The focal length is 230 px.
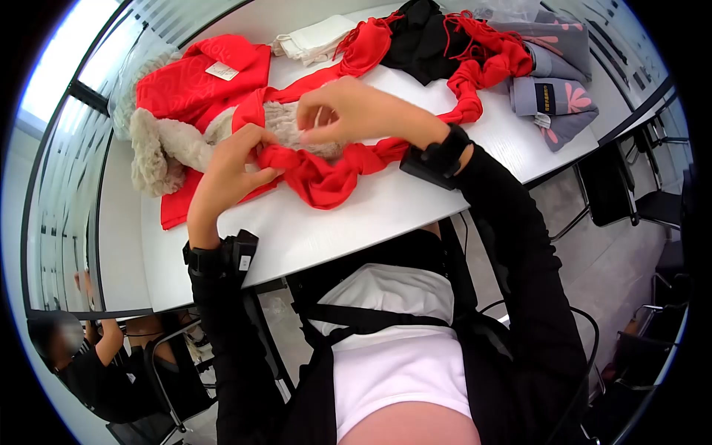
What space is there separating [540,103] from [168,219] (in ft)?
2.137

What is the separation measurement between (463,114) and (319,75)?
0.237 m

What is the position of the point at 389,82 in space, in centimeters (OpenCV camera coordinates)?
(6.1, -21.8, 31.1)

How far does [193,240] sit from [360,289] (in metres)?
0.258

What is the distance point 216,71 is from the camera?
29.2 centimetres

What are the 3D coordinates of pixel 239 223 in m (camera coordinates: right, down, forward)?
(-0.163, 0.005, 0.307)

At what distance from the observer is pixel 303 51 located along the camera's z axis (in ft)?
1.046

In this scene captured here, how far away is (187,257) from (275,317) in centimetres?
80.8

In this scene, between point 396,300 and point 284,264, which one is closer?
point 284,264

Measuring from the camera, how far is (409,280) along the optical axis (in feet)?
1.201

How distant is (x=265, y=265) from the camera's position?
296 millimetres

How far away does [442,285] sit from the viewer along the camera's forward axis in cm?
37.9

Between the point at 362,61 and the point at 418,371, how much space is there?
42.4cm

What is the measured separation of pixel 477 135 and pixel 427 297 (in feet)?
0.847

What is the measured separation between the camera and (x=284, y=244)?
0.298 meters

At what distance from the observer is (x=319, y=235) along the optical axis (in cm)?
29.4

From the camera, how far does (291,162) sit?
268 mm

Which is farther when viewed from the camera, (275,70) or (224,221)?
(275,70)

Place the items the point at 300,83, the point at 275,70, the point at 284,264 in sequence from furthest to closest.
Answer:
the point at 275,70
the point at 300,83
the point at 284,264

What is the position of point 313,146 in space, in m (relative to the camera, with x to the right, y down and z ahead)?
(-0.047, -0.095, 0.280)

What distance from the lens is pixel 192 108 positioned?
11.99 inches

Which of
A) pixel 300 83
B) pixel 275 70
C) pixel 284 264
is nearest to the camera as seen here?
pixel 284 264
